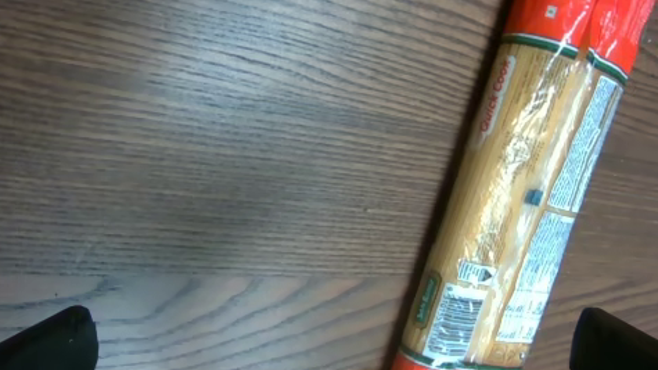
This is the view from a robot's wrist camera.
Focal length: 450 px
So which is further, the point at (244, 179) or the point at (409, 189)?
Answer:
The point at (409, 189)
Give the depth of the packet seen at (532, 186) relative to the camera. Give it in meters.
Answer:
0.239 metres
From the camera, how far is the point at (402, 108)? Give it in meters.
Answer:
0.235 metres
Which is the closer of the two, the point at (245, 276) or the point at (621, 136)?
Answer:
The point at (245, 276)
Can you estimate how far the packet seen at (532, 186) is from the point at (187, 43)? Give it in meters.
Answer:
0.186 metres
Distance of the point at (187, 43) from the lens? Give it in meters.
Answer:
0.190 metres
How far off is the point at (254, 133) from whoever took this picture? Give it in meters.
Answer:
0.210 metres
